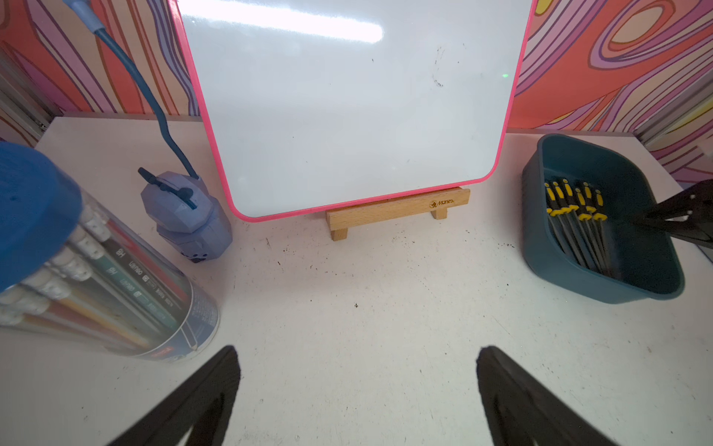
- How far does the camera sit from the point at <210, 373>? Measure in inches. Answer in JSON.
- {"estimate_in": 3}
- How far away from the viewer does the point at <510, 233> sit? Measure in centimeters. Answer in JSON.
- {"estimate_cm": 38}
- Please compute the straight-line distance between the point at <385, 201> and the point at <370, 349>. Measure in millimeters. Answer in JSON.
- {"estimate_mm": 157}
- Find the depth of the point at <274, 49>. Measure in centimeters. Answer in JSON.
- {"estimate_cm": 21}
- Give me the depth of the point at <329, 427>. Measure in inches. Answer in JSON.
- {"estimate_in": 9}
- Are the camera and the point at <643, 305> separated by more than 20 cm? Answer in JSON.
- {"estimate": true}
